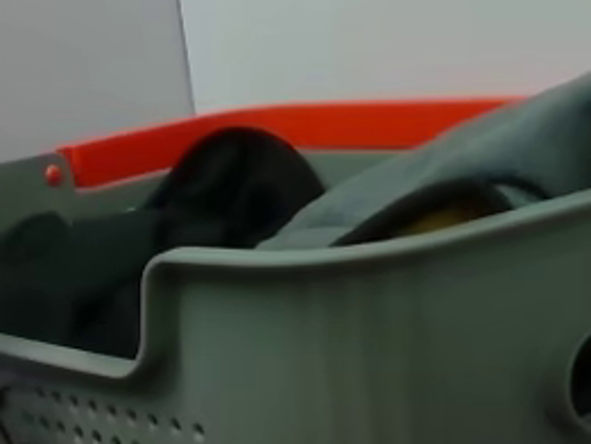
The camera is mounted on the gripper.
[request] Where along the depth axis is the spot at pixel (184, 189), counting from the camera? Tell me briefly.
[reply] It's roughly 68cm from the lens.
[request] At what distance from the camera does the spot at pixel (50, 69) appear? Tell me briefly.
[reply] Roughly 86cm.
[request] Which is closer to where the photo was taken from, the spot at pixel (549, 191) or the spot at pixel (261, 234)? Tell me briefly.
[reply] I'd say the spot at pixel (549, 191).
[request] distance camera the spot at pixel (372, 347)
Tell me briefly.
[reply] Looks like 35cm.
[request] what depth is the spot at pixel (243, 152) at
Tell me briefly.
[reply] About 70cm from the camera.
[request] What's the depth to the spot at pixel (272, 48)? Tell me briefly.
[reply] Somewhere near 81cm.
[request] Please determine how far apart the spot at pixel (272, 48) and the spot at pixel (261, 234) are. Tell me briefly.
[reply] Just about 21cm.
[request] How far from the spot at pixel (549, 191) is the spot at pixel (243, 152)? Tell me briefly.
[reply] It's about 32cm.
